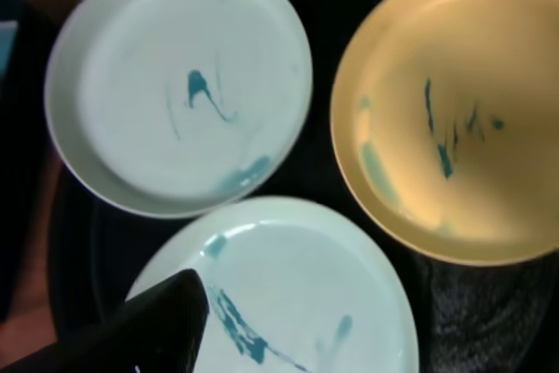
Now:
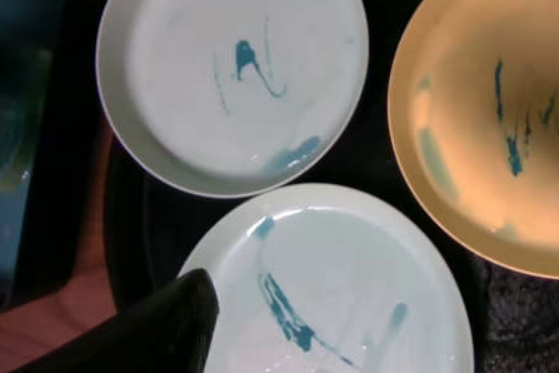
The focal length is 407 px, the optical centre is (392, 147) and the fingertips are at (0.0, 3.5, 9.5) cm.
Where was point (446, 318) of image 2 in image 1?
[393, 317]
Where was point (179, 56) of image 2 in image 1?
[132, 87]
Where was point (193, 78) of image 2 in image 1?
[145, 106]
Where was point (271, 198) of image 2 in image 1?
[222, 214]
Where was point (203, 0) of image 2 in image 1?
[156, 35]
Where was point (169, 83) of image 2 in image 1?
[121, 112]
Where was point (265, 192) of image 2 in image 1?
[216, 208]
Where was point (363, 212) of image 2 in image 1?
[313, 223]
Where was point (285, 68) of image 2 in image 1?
[236, 95]
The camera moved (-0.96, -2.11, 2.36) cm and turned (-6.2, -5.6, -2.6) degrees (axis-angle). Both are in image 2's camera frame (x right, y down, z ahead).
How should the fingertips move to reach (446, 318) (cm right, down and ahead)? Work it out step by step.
Same point in image 1: (393, 317)
Lens distortion: small
With the camera's turn undone = (393, 317) rotated by (6.2, 5.6, 2.6) degrees = (426, 269)
Parallax in y = 269 - 318 = -49 px
Pixels from centre = 269 - 147 = 122 px
Depth = (focal length × move down - pixels from centre × move ahead) / parallax = (407 × (-2.11) - 122 × 2.36) / (-49) = (-858.77 - 287.92) / (-49) = -1146.69 / (-49) = 23.4 cm
Right of the camera = (x - centre x) × depth / focal length = (446 - 392) × 23.4 / 407 = 3.1 cm
Down from the camera = (y - centre y) × depth / focal length = (318 - 147) × 23.4 / 407 = 9.8 cm
Offset = (right, down, depth) - fingertips = (3.1, 9.8, 23.4) - (0.0, 3.5, 9.5) = (3.1, 6.3, 13.9) cm
Between the fingers? no
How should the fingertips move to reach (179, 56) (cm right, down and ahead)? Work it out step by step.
Same point in image 1: (132, 87)
Lens distortion: small
With the camera's turn undone = (132, 87) rotated by (6.2, 5.6, 2.6) degrees = (184, 35)
Parallax in y = 35 - 56 = -21 px
Pixels from centre = 35 - 147 = -112 px
Depth = (focal length × move down - pixels from centre × move ahead) / parallax = (407 × (-2.11) - (-112) × 2.36) / (-21) = (-858.77 - (-264.32)) / (-21) = -594.45 / (-21) = 28.3 cm
Right of the camera ≈ -15.0 cm
Down from the camera ≈ -6.3 cm
Offset = (right, down, depth) - fingertips = (-15.0, -6.3, 28.3) - (0.0, 3.5, 9.5) = (-15.0, -9.8, 18.8) cm
Between the fingers? no
